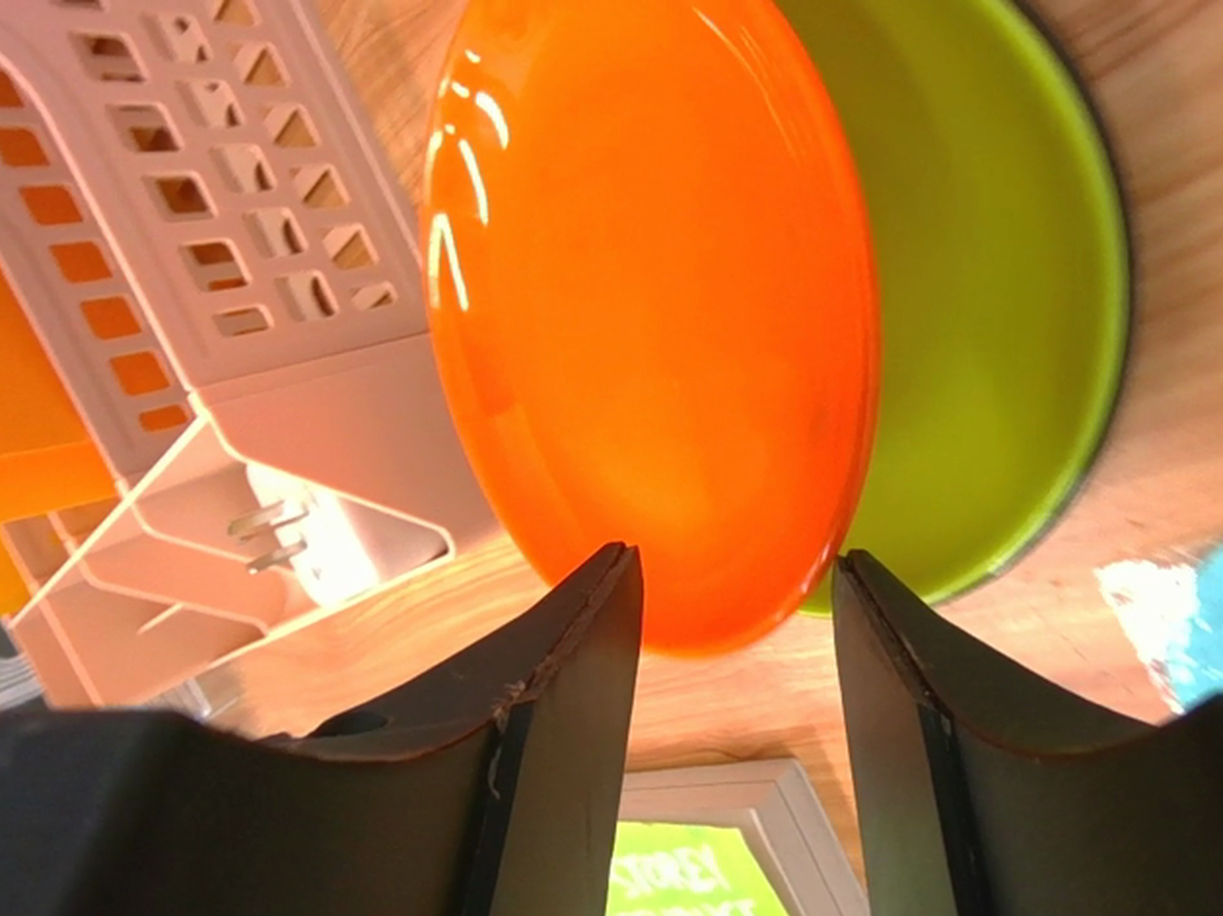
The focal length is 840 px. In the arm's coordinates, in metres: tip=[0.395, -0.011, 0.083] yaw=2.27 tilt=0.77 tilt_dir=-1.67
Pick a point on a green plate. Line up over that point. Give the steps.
Green plate: at (1006, 292)
Where the gripper would land: (870, 466)
Gap right in the image: about 0.028 m
Gap up in the image: about 0.042 m
Image right, in the arm's axes = (cos(yaw), sin(yaw)) = (cos(2.27), sin(2.27)) = (-0.644, 0.765)
Image up, in the arm's axes = (-sin(yaw), cos(yaw)) = (-0.765, -0.644)
Move = gap right * image right + gap up * image up = 0.028 * (-0.644, 0.765) + 0.042 * (-0.765, -0.644) = (-0.050, -0.006) m
Target = tip + move = (0.395, -0.011) + (-0.050, -0.006) = (0.345, -0.017) m
Distance to move = sqrt((-0.050)^2 + (-0.006)^2) = 0.050 m
Already lined up (within 0.02 m)? 0.050 >= 0.02, so no
